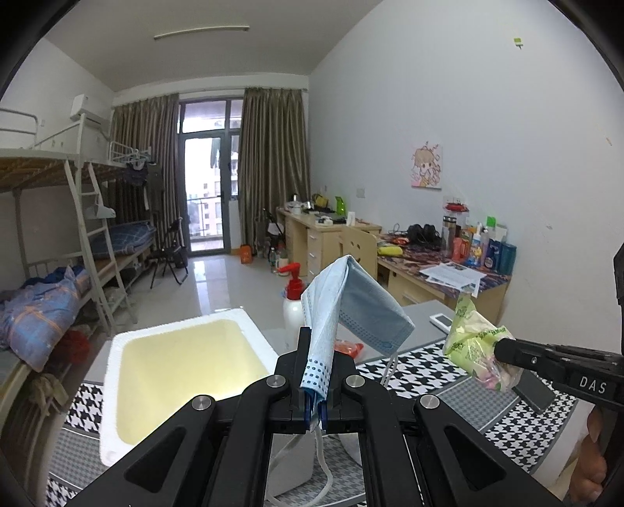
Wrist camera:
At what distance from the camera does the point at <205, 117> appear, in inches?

117.6 in.

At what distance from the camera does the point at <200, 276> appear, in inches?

109.9 in.

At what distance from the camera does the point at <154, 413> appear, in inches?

7.5 in.

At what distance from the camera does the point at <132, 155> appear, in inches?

78.3 in.

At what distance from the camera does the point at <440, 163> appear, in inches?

49.2 in.

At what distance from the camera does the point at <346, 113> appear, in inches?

88.8 in.

